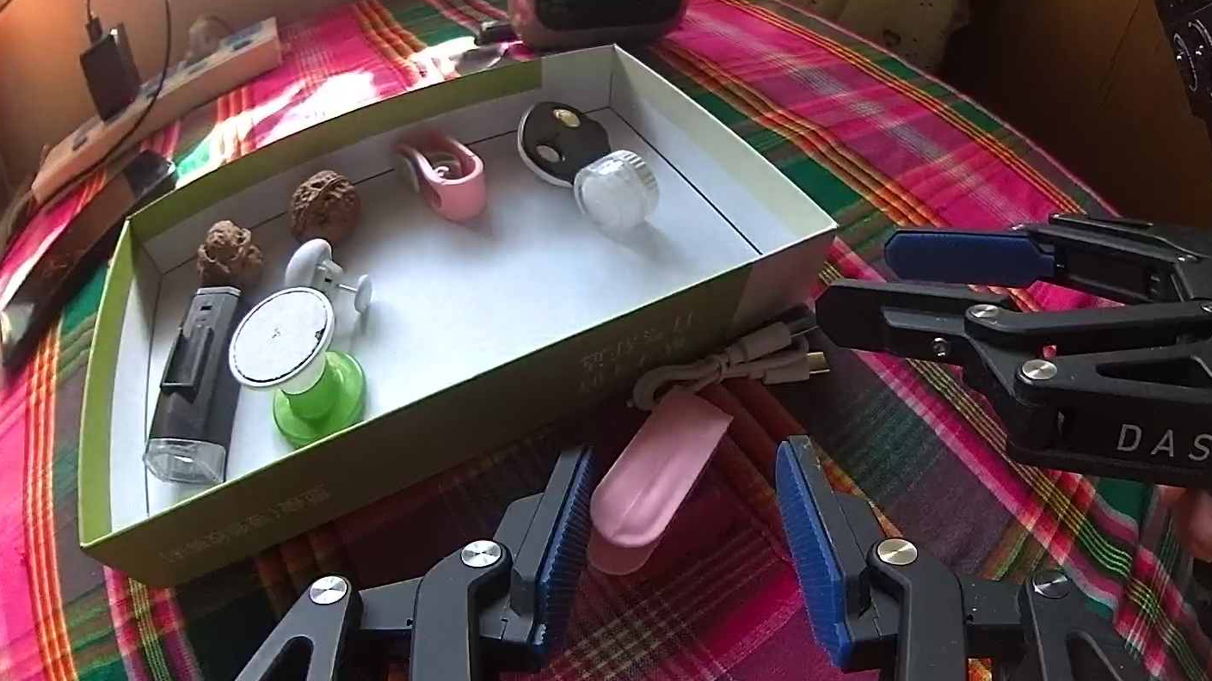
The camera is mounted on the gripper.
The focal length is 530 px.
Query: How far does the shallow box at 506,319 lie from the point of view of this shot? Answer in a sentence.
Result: The shallow box at 506,319 lies at roughly 16.1 cm from the camera.
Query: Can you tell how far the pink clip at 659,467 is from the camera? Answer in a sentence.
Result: The pink clip at 659,467 has a depth from the camera of 11.8 cm.
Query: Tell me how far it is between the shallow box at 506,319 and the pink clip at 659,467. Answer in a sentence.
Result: The vector from the shallow box at 506,319 to the pink clip at 659,467 has a length of 7.4 cm.
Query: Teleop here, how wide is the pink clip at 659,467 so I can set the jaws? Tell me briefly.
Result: The width of the pink clip at 659,467 is 1.8 cm.
